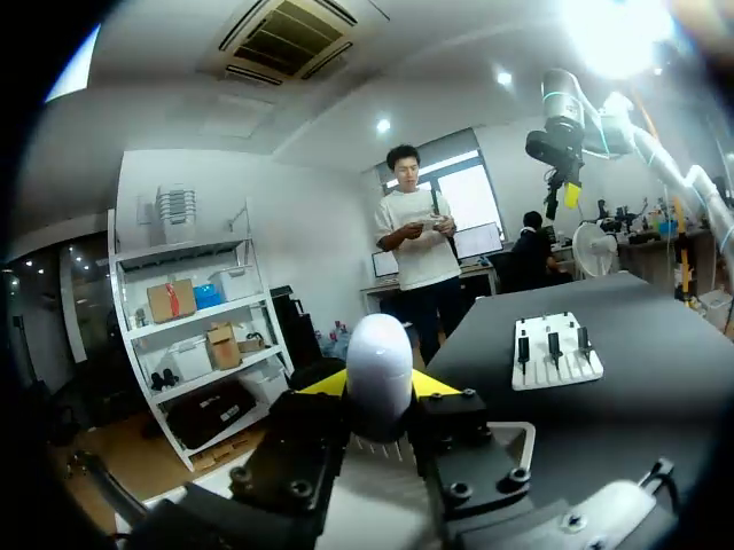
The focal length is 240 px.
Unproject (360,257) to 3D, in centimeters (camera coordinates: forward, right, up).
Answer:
(331.5, -23.7, 31.9)

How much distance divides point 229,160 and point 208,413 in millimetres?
2328

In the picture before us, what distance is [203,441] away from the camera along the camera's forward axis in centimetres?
100.2

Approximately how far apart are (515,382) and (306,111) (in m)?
2.503

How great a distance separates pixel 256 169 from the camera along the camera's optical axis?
7.232 ft

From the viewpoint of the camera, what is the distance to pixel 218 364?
4.129ft

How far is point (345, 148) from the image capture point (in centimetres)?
272.4

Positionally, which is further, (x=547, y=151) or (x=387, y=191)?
(x=387, y=191)

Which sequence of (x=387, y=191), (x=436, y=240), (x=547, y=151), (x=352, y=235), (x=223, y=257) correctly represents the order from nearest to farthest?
(x=547, y=151) → (x=436, y=240) → (x=223, y=257) → (x=352, y=235) → (x=387, y=191)

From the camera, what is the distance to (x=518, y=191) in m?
2.492

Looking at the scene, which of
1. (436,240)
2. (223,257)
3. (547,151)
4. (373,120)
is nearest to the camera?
(547,151)

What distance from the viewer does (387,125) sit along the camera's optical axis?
7.898ft

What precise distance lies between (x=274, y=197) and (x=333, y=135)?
97.0 cm

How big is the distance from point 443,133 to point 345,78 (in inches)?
67.39

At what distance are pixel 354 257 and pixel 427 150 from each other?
6.098 ft

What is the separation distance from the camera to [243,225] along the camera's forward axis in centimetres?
204.2

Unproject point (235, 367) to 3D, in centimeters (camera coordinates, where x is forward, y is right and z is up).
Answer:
(134.3, -95.5, -58.4)

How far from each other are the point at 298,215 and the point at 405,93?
70.45 inches

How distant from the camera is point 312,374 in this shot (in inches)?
44.51

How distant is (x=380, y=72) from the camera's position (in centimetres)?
150.0

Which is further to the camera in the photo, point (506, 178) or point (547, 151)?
point (506, 178)

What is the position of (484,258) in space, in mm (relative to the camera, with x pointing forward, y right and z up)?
(2501, 1187, 245)

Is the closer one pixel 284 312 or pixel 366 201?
pixel 284 312
